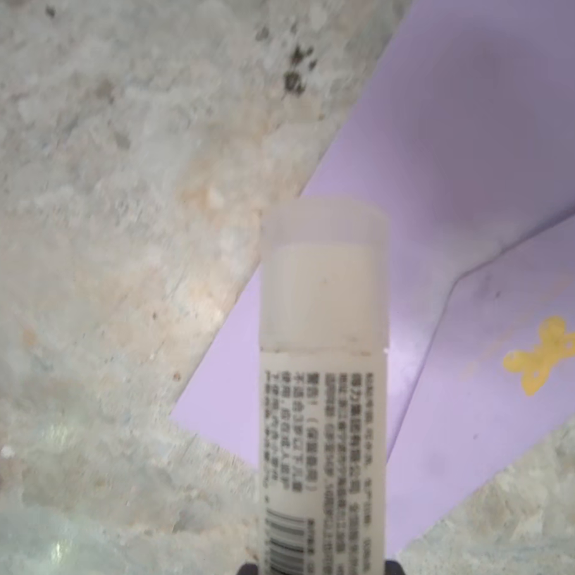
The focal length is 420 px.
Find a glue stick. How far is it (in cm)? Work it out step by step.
Pixel: (322, 397)
Edge pixels: (260, 445), (386, 446)
Size in the image = sqrt((386 - 260)**2 + (446 - 445)**2) = 126 px
True size ~ 2.3 cm
Depth = focal length * true size / size in the image = 420 * 2.3 / 126 = 7.7 cm
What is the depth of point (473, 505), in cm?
16.5
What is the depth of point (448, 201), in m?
0.12
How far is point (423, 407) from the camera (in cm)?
15.0
